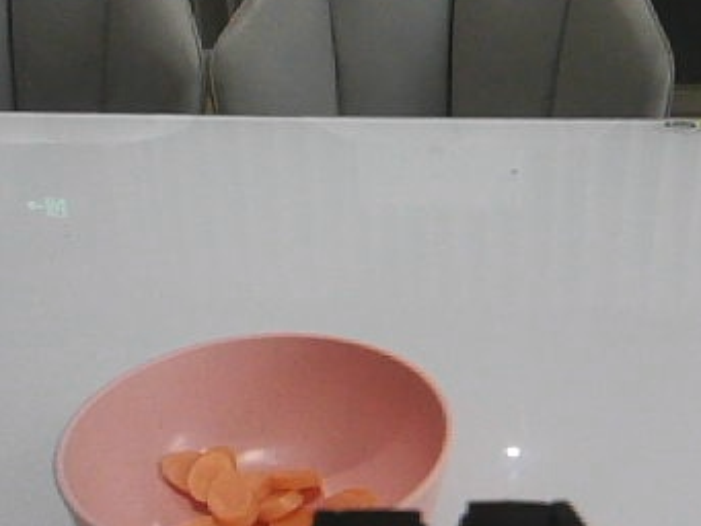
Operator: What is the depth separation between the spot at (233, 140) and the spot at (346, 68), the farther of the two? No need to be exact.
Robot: 0.26 m
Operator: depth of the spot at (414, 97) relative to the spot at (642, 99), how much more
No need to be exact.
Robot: 0.15 m
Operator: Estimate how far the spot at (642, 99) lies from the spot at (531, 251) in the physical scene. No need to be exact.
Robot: 0.39 m
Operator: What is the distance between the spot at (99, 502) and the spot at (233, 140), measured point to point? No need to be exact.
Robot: 0.49 m
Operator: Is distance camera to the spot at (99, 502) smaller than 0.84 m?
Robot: yes
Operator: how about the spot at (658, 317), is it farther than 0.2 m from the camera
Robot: yes
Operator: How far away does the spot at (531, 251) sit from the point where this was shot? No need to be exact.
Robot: 0.60 m
